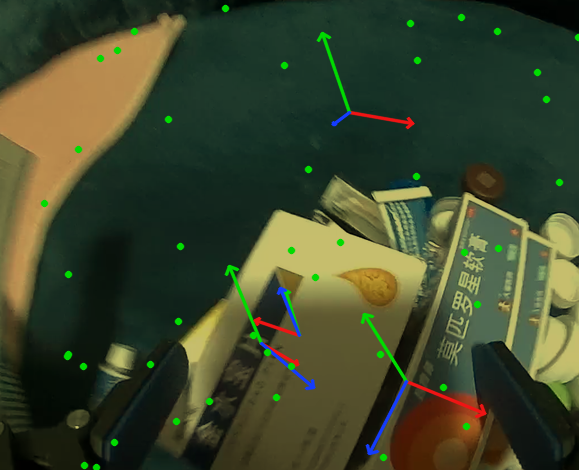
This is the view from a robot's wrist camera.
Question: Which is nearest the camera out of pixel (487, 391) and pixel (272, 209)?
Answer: pixel (487, 391)

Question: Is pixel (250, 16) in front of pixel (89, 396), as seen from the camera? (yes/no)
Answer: No

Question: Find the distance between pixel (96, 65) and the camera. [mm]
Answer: 320

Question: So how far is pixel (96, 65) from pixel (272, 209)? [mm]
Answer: 311

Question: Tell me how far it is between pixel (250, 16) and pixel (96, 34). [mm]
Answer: 214

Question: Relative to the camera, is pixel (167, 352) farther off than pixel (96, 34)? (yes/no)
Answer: No

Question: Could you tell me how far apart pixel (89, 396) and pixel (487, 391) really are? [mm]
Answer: 209

